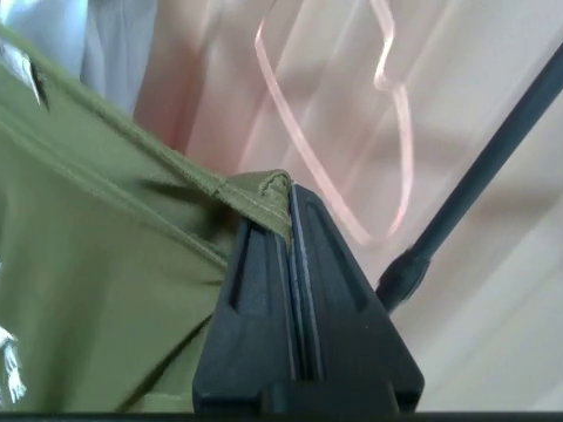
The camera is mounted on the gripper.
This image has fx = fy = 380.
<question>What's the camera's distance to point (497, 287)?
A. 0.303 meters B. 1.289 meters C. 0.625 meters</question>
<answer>C</answer>
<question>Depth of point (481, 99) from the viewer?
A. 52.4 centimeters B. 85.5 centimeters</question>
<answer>A</answer>
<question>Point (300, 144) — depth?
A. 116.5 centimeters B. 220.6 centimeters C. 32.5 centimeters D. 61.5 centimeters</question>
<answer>D</answer>
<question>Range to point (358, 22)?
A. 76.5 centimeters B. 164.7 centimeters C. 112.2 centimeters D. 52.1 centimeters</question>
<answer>D</answer>
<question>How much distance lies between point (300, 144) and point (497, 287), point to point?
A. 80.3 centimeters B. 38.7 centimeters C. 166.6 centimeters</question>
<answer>B</answer>
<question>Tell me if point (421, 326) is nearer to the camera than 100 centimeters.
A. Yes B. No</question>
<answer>A</answer>
